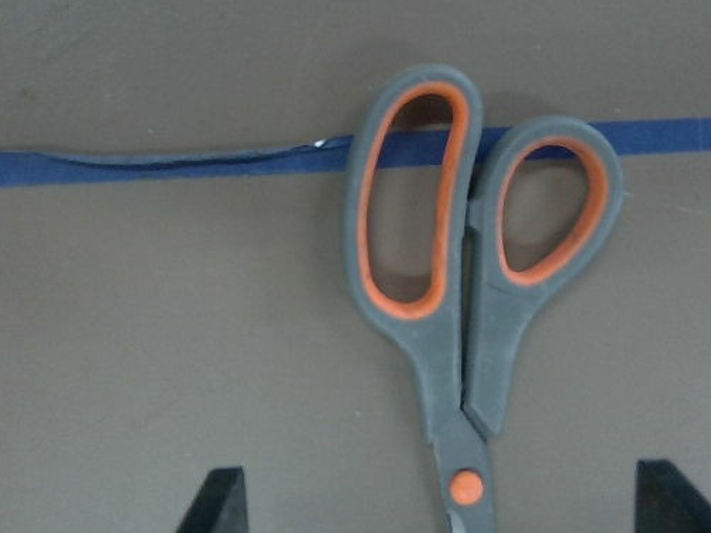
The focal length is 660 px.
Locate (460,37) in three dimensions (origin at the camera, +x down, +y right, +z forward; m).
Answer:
(-0.064, 0.029, 0.179)

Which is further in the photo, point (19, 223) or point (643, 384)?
point (643, 384)

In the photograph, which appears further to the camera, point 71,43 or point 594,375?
point 594,375

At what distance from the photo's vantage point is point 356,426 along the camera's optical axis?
0.195 meters

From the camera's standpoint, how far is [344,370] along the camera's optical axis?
192 millimetres

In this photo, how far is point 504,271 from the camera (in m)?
0.185

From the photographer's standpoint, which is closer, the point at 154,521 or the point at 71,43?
the point at 71,43

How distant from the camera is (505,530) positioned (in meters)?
0.206

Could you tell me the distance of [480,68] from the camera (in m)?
0.181

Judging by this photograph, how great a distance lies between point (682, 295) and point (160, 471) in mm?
164

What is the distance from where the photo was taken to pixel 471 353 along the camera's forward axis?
0.190 m

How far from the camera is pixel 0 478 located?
187 mm

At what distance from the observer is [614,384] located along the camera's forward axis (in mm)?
201

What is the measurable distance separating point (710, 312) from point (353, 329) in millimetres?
112

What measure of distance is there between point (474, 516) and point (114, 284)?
4.87 inches

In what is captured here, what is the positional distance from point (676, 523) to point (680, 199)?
105mm

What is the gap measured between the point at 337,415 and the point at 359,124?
0.084 m

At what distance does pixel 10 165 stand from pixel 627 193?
0.564 ft

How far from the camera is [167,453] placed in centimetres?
19.1

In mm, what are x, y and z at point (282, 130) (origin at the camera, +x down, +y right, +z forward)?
(-37, -20, 179)

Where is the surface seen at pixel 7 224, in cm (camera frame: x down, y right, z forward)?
(-1.1, -9.1, 17.6)
